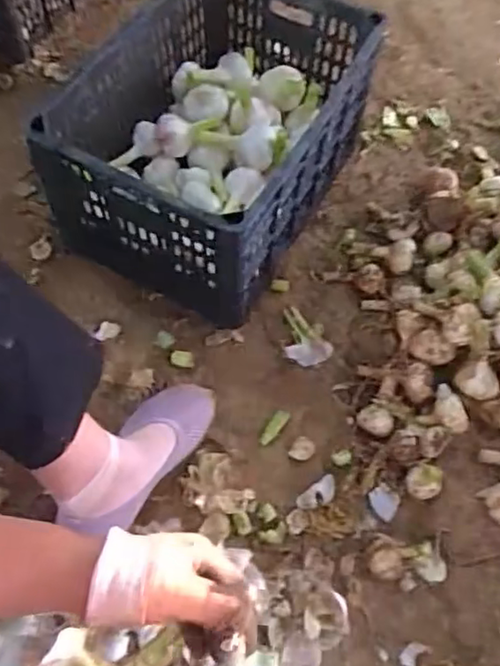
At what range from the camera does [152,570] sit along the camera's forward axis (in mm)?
400

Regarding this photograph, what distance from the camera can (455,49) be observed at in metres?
1.19

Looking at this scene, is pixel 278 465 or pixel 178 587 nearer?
pixel 178 587

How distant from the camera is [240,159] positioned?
900mm

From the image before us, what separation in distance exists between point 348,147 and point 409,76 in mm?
267

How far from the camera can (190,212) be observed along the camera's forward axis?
67.3 centimetres

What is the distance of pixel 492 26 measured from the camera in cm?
130.0

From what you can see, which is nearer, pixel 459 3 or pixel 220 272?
pixel 220 272

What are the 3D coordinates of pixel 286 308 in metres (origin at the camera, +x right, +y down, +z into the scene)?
(0.052, -0.036, 0.875)

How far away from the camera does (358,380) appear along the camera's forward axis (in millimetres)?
846

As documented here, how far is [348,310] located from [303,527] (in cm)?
31.6

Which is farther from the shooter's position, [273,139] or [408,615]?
[273,139]

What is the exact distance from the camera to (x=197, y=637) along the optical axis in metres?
0.46

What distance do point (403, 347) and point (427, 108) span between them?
53.6 cm

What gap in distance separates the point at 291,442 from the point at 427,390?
19.2 centimetres

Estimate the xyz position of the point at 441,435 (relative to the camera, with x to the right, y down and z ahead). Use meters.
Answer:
(0.243, 0.130, 0.772)

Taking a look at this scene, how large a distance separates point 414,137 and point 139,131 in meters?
0.49

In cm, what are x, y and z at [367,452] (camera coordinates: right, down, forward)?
(15.1, 15.2, 78.3)

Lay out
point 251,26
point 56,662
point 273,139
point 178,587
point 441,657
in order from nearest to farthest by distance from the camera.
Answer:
point 178,587, point 56,662, point 441,657, point 273,139, point 251,26

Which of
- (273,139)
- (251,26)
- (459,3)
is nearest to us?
(273,139)

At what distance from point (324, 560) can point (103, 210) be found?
51.2 centimetres

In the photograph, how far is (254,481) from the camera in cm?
75.8

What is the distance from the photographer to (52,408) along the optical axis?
21.85 inches
